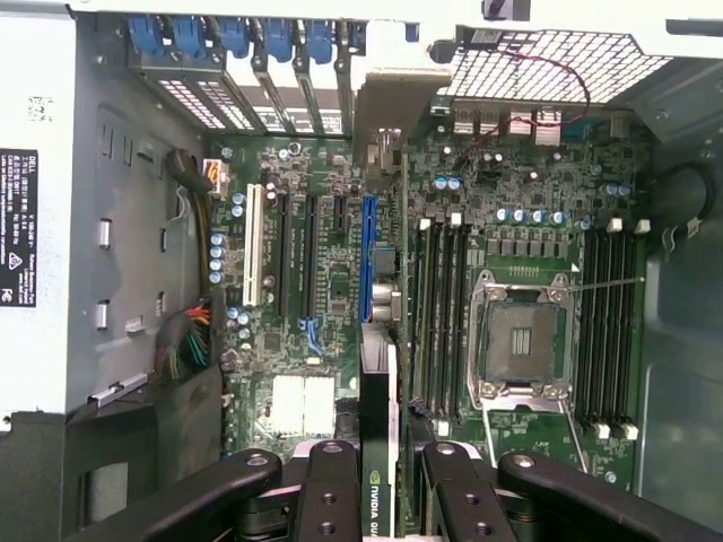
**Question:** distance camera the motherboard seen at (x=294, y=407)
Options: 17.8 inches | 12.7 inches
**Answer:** 12.7 inches

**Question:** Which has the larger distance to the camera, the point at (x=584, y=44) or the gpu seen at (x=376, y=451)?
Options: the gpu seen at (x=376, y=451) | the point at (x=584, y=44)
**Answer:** the point at (x=584, y=44)

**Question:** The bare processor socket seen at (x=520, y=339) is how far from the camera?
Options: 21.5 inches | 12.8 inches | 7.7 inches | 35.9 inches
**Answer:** 12.8 inches

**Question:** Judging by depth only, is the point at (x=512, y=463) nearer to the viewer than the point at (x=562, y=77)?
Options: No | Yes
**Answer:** Yes

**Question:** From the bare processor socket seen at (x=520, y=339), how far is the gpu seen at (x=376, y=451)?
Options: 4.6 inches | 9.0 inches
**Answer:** 9.0 inches

